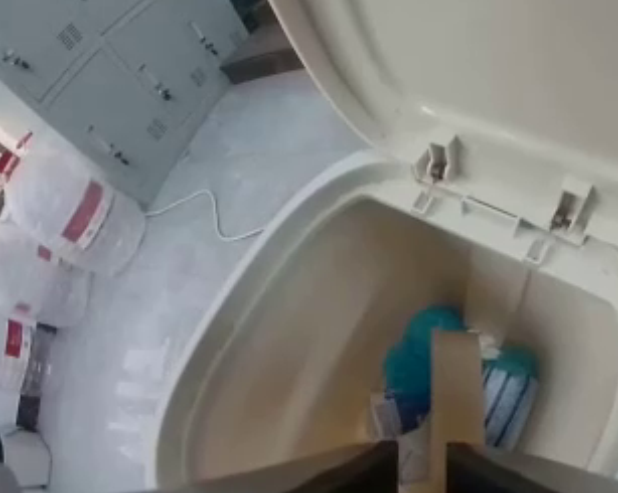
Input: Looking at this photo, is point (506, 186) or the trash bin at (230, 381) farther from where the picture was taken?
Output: the trash bin at (230, 381)
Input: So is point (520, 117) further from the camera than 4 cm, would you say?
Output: yes
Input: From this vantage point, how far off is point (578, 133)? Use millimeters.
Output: approximately 80 mm
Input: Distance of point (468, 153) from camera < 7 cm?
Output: no
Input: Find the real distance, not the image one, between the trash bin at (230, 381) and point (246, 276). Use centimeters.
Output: approximately 6.7 cm
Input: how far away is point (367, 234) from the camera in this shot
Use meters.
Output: approximately 0.207 m
